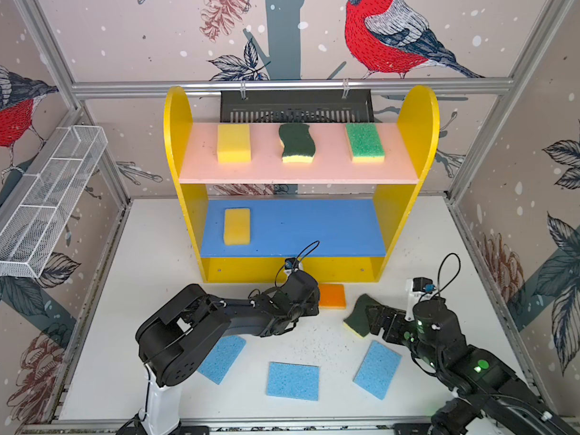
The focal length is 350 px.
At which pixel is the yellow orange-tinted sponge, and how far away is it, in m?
(236, 221), 0.946 m
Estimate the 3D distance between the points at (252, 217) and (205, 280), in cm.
23.0
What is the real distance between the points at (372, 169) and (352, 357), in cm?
47.4
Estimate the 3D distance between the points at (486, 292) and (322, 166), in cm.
66.4
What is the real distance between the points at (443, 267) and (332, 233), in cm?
38.8
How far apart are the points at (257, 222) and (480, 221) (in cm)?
73.3
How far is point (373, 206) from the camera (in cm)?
102.1
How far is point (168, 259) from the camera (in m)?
1.074
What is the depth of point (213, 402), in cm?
82.3
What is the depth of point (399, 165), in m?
0.739
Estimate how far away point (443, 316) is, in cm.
58.3
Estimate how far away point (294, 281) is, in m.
0.742
